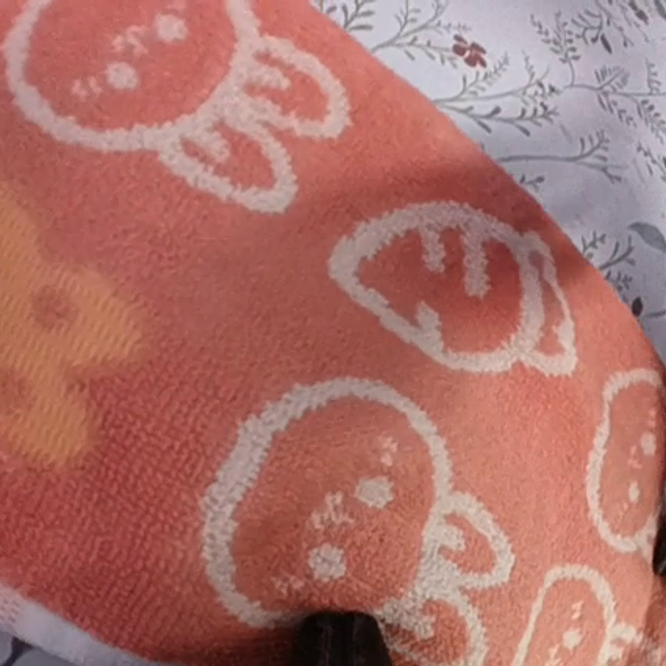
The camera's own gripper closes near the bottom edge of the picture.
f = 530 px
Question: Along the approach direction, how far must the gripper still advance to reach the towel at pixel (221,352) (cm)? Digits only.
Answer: 2.2

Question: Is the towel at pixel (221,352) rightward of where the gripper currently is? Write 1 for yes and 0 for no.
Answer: 0

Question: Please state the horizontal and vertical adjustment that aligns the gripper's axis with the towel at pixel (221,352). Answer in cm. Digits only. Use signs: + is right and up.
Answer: (-2.1, 5.0)

